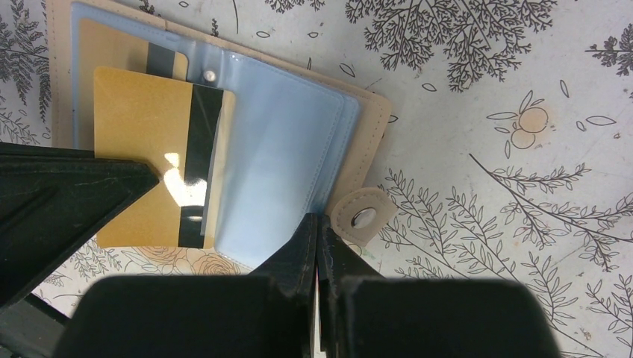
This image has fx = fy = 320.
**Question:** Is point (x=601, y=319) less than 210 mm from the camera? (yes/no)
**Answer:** yes

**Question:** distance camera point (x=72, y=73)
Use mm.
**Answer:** In this image, the depth of point (x=72, y=73) is roughly 149 mm.

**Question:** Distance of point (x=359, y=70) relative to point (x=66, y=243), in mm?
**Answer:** A string stretched from point (x=66, y=243) to point (x=359, y=70) would measure 141 mm.

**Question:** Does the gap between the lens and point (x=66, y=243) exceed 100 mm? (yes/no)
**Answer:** yes

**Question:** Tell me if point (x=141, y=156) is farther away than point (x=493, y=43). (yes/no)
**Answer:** yes

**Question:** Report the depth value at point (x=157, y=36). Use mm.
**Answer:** From the viewpoint of this photo, point (x=157, y=36) is 135 mm away.

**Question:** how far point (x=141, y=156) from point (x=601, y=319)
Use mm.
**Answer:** Going straight from point (x=141, y=156) to point (x=601, y=319) covers 216 mm.

